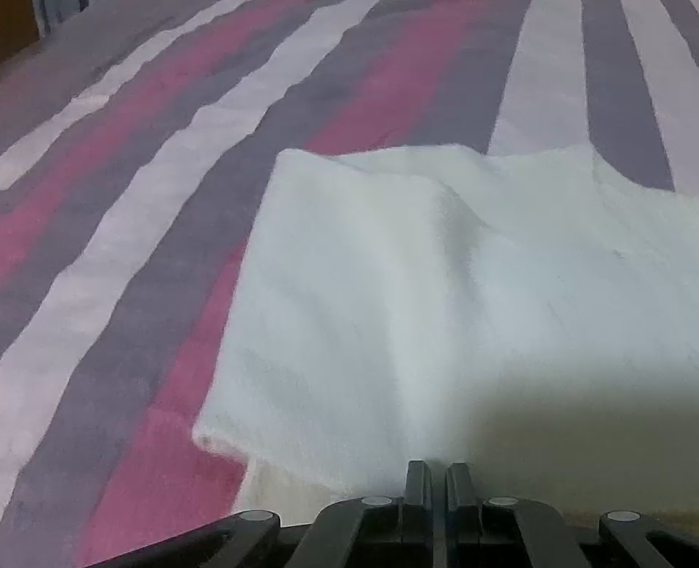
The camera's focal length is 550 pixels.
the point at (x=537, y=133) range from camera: 0.299 m.
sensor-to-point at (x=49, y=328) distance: 0.238 m.
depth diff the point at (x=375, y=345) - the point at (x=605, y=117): -0.117 m.
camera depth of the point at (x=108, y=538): 0.157 m.
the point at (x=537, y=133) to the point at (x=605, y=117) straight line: 0.055 m.
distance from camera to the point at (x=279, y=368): 0.190 m.
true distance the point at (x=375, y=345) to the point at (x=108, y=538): 0.116 m.
